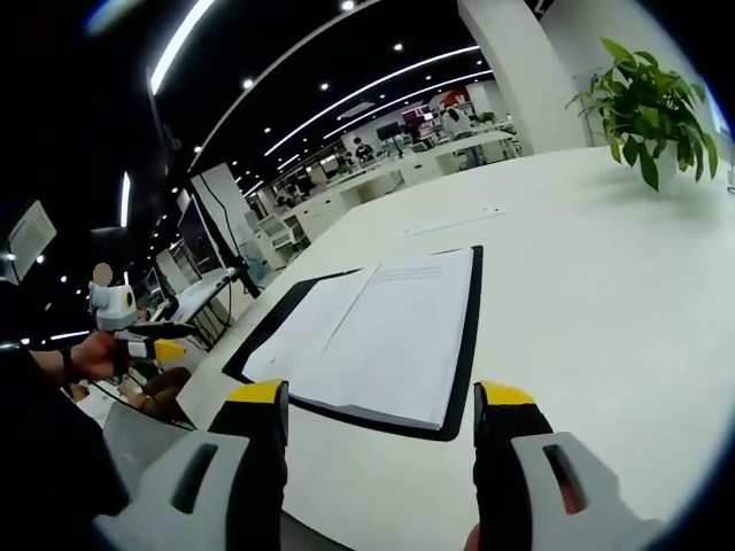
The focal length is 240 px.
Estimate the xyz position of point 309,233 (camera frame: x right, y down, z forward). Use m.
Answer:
(-0.861, -0.613, 3.002)

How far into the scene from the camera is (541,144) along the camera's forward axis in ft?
6.070

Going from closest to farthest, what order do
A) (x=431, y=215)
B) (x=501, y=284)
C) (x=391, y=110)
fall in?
(x=501, y=284) < (x=431, y=215) < (x=391, y=110)

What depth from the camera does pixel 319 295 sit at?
1.662ft

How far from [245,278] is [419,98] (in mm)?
6806

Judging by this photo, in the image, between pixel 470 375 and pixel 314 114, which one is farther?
pixel 314 114

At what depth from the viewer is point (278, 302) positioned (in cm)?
59.8

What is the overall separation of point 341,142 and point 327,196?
12.347ft

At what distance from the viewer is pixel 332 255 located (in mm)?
718

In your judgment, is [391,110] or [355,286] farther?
[391,110]

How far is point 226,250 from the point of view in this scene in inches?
27.57

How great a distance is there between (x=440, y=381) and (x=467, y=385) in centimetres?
2.7

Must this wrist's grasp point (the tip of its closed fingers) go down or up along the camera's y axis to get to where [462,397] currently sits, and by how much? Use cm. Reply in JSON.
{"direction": "down", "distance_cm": 4.5}

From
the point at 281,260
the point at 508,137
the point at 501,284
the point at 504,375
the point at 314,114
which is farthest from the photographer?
the point at 314,114

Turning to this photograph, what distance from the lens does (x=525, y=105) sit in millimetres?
1655

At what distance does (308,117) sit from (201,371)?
18.228 feet

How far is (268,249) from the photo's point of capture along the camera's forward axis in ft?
11.331

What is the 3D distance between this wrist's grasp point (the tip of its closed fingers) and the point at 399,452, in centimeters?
10.2

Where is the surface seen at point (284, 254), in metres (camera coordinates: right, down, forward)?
(-1.406, -0.412, 3.505)

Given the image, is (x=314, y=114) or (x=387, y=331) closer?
(x=387, y=331)

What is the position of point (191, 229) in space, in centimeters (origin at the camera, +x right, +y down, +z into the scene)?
(-58.9, -16.6, 59.5)

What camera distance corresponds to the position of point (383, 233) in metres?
0.675

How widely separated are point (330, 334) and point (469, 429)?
0.818 feet

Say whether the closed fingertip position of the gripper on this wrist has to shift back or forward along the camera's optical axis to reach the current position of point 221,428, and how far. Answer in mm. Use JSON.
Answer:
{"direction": "back", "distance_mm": 74}

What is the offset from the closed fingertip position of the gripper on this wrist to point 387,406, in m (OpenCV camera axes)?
(0.006, 0.057, 0.083)

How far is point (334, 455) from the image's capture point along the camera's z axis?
19.2 centimetres

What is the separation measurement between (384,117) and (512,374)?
270.23 inches
